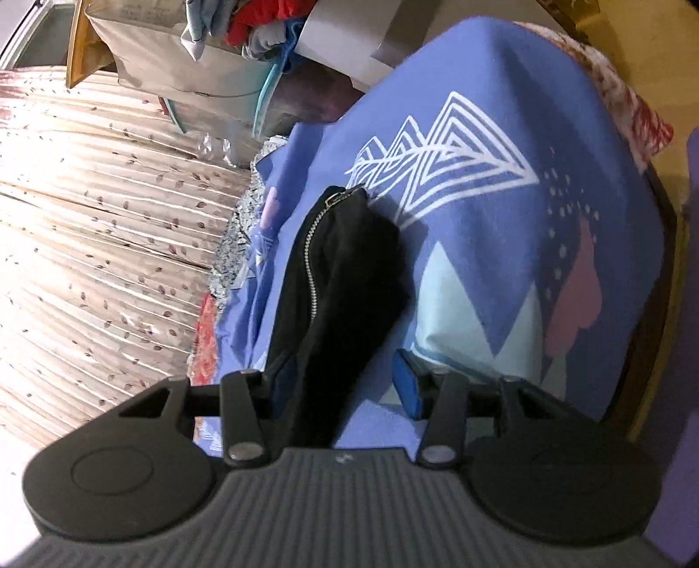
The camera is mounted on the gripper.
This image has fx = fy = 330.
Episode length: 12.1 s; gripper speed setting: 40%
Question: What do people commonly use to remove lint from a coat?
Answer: A lint roller

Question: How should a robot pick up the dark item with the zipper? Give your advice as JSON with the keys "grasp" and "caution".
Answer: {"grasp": "Pinch a raised fold of the soft fabric and lift slowly.", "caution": "Avoid pulling on the metal zipper or catching the cover underneath."}

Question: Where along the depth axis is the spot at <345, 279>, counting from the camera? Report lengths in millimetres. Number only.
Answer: 150

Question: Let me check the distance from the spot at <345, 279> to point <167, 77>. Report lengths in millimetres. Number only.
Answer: 478

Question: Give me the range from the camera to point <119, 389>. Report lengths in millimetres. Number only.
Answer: 1366

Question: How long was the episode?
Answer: The episode lasted 12.1 s.

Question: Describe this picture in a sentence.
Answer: An open black gripper points at a dark zippered fabric item lying on a blue patterned cover, with a patterned curtain and a pile of clothes in the background.

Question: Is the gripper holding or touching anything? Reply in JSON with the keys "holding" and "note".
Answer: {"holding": null, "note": "The jaws are open and nothing is clearly gripped between them."}

